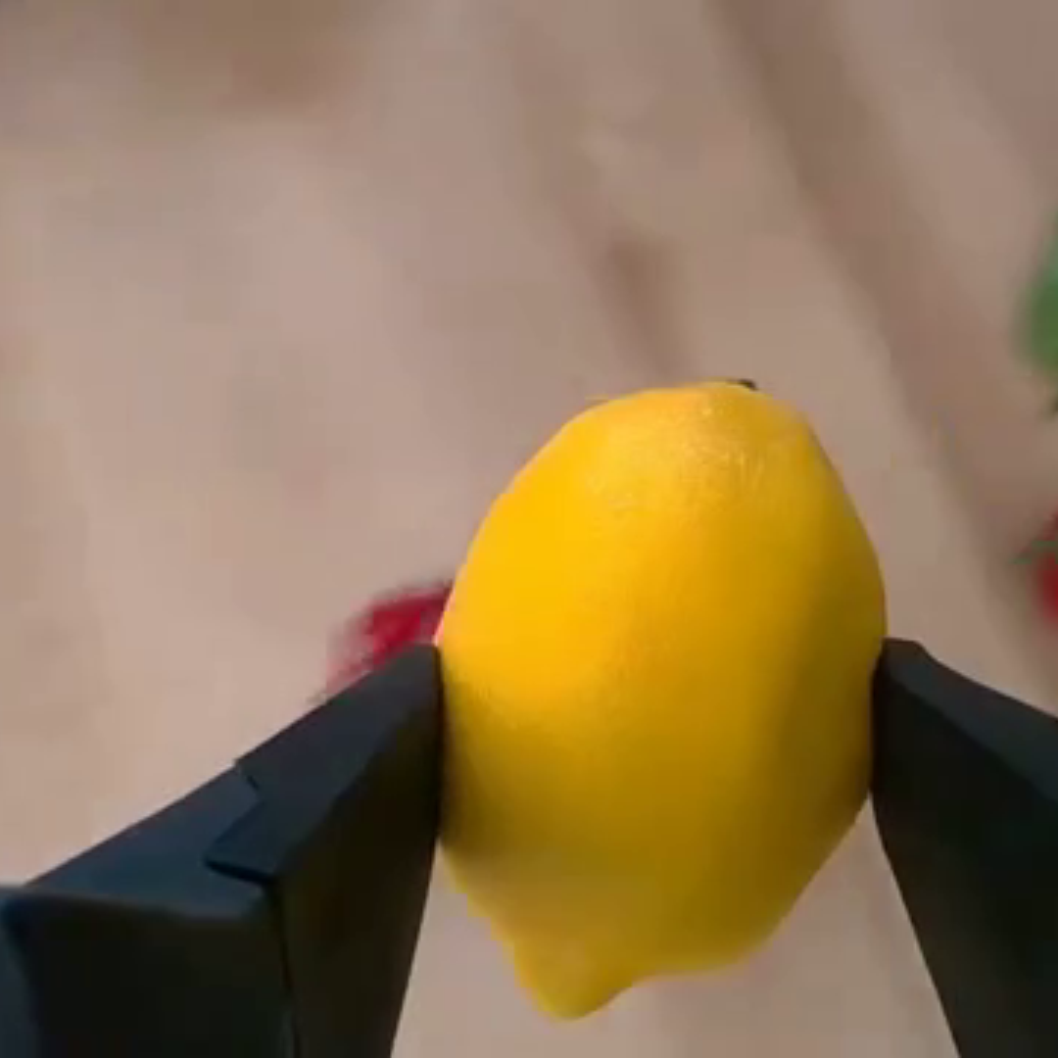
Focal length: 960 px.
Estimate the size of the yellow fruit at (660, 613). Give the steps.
Real size: about 5.9 cm
Edge pixels: (654, 391), (671, 972)
Size in the image = sqrt((671 - 654)^2 + (972 - 391)^2) = 581 px
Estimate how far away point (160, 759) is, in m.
0.210
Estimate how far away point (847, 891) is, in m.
0.191
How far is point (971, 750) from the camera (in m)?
0.081
